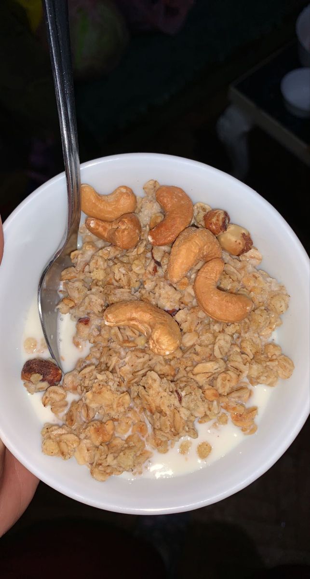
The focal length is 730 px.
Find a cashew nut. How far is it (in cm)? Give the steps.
Location: (146, 324)
Edges: (109, 306), (180, 342)
Apparent size = sqrt((180 - 109)^2 + (342 - 306)^2) = 80 px
True size ≈ 2.9 cm
Depth = focal length * true size / apparent size = 730 * 2.9 / 80 = 26.5 cm
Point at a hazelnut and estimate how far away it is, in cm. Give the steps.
Location: (41, 370)
Edges: (22, 366), (61, 375)
Apparent size = sqrt((61 - 22)^2 + (375 - 366)^2) = 40 px
True size ≈ 1.5 cm
Depth = focal length * true size / apparent size = 730 * 1.5 / 40 = 27.4 cm
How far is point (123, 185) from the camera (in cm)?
28.6
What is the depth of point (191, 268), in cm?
27.4
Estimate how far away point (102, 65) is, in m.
0.363
